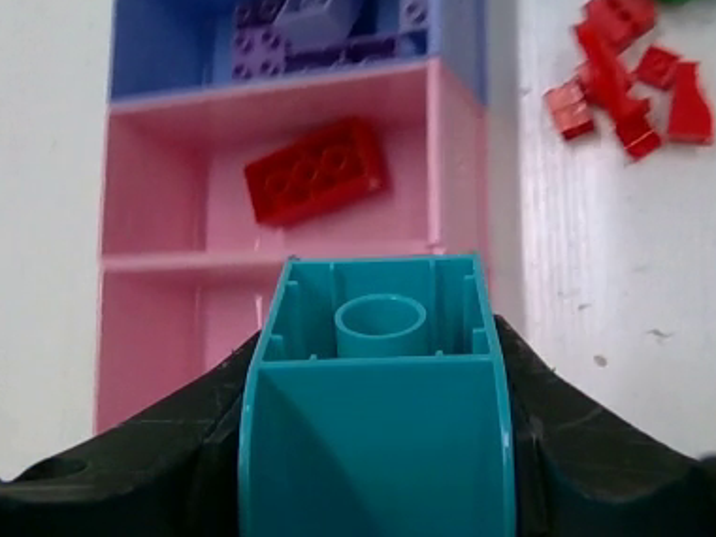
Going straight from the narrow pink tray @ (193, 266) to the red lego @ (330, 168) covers 8 centimeters.
